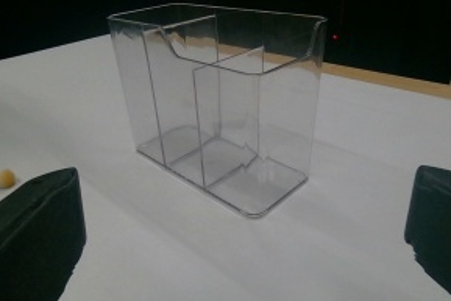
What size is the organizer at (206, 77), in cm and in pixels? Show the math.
Physical span ≈ 12.2 cm
Opposite edges: (201, 189), (218, 6)
Span in pixels = √((218 - 201)² + (189 - 6)²) = 184 px
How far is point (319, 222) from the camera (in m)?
0.19
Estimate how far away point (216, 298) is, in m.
0.15
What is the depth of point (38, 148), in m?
0.28
